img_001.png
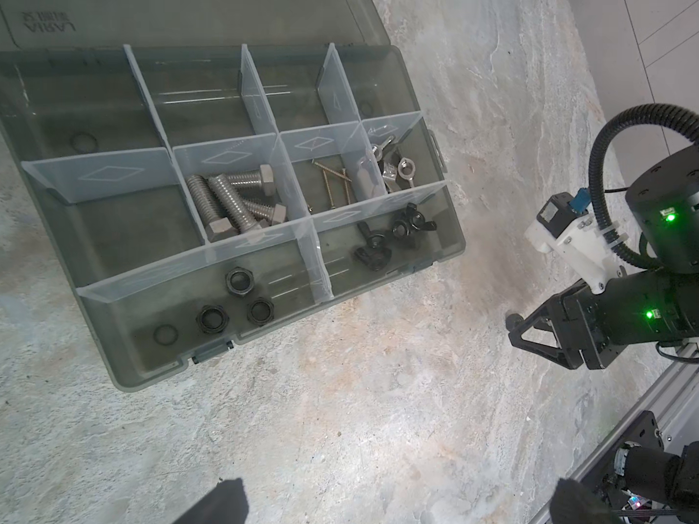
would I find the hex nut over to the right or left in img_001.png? left
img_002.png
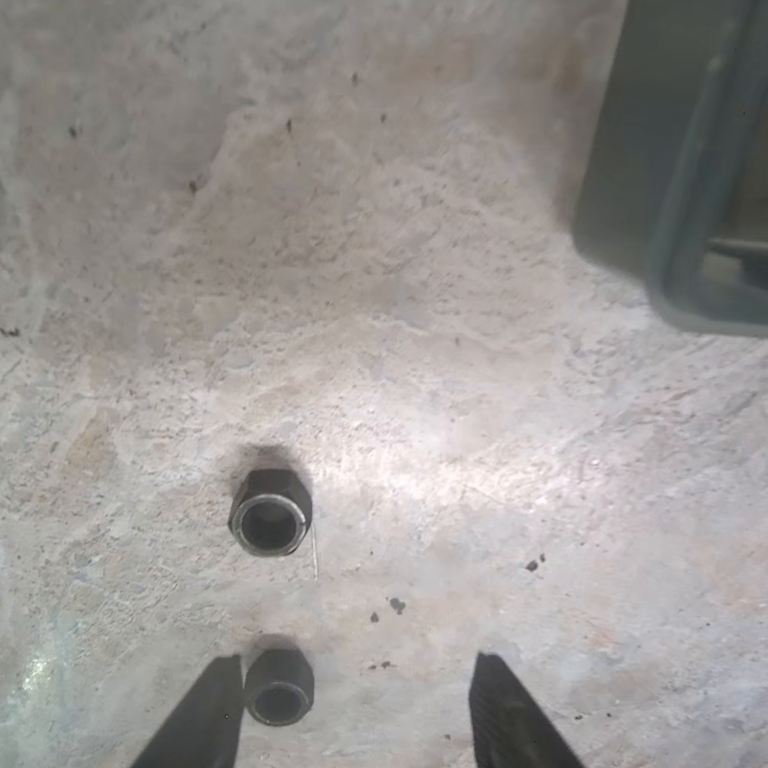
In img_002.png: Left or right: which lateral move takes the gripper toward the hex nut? left
